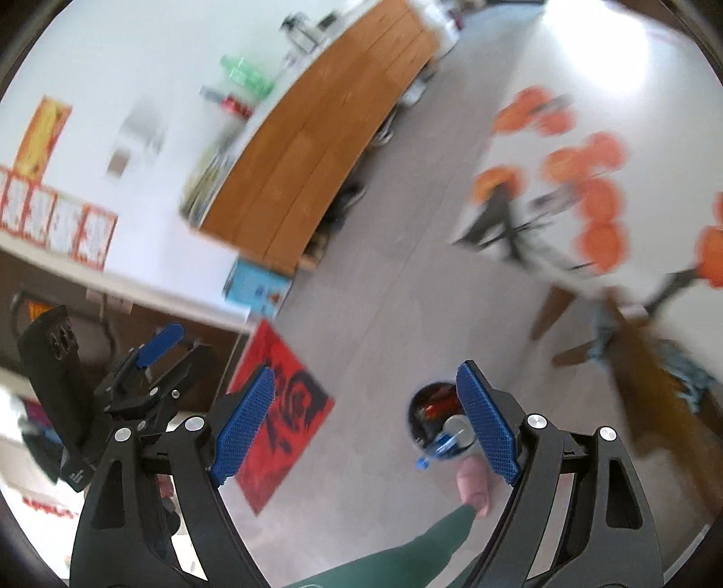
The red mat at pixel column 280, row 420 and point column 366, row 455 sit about 55.1cm from each other.
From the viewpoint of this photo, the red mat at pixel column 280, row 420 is 128.2cm away.
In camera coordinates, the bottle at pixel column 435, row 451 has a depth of 59.1cm.
